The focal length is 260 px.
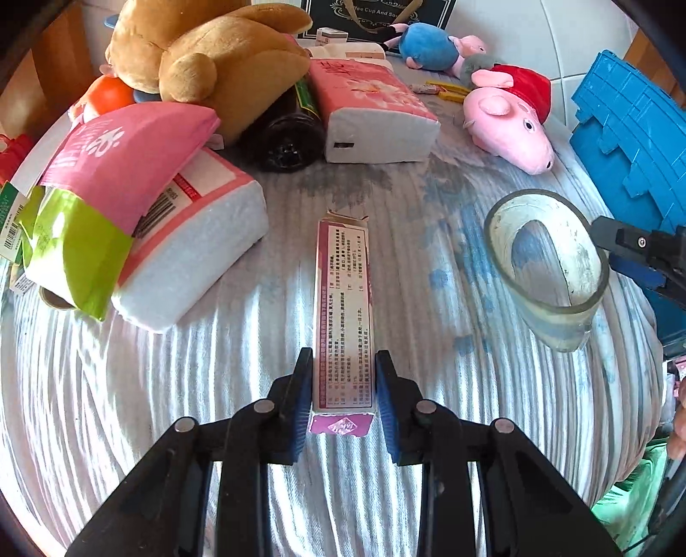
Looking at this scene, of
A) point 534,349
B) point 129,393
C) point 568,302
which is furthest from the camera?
point 568,302

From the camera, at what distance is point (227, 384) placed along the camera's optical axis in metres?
0.111

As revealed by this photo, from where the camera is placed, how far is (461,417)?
12.0 cm

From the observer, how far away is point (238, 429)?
6.5cm

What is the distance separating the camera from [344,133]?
16.0 centimetres

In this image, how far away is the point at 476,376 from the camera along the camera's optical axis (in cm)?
12.9

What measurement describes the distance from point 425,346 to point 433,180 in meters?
0.129

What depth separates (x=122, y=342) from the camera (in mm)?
107

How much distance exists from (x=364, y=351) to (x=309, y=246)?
67 mm

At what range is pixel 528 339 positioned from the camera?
5.64 inches

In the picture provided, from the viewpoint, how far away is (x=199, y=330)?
0.119 m

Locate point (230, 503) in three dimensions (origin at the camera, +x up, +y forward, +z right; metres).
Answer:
(-0.048, 0.041, -0.025)

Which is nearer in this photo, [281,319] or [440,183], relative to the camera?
[281,319]

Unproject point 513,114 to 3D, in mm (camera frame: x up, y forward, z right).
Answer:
(174, 177, 170)

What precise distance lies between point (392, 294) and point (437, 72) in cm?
43.0

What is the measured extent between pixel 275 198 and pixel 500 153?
243mm

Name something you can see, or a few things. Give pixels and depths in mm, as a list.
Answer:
- striped cloth [129, 407]: 95 mm
- long carton [344, 309]: 117 mm

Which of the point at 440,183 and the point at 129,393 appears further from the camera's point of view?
the point at 440,183
